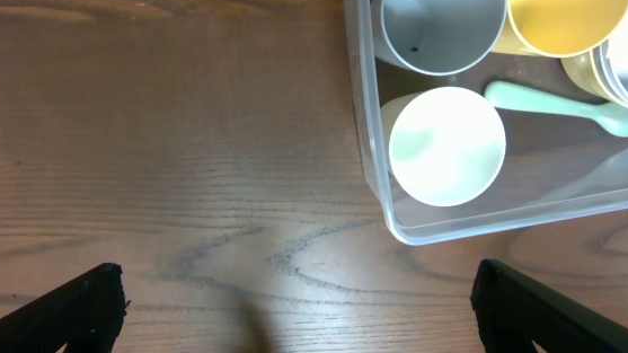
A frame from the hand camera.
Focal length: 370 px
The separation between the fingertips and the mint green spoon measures 363 mm.
